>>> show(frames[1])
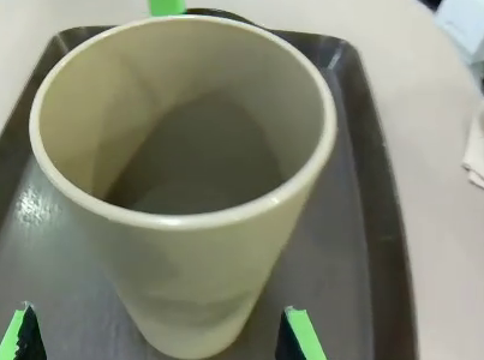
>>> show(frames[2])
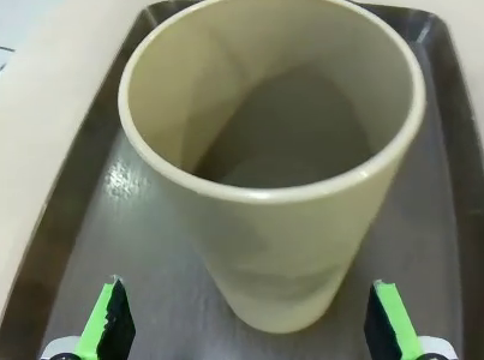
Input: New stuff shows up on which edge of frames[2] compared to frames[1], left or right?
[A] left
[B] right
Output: A
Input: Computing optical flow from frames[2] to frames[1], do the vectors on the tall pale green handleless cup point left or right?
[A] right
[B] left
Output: B
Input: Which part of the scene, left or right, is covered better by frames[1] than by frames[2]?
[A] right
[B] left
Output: A
